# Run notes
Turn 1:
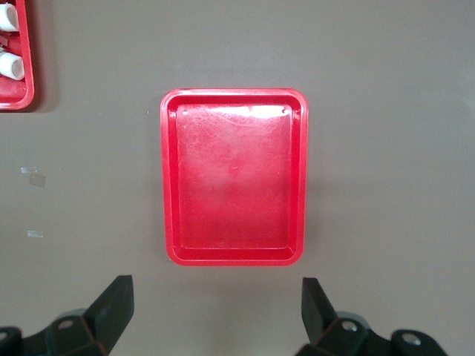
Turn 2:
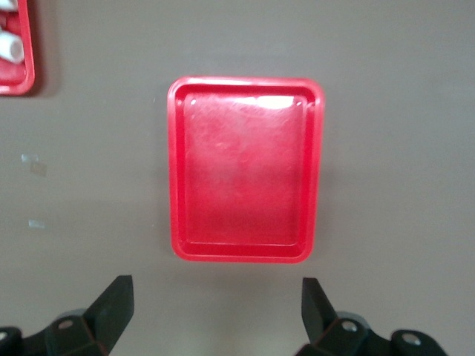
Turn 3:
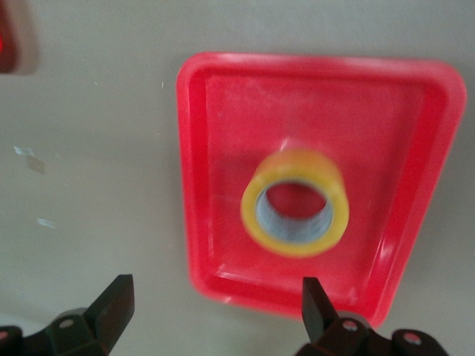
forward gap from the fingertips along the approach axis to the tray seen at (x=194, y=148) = 173 mm
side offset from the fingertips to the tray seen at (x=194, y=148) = 39 mm left
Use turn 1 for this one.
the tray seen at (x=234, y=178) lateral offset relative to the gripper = 4 mm right
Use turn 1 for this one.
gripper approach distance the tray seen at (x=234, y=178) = 400 mm
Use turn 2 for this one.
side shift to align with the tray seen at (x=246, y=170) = 27 mm right
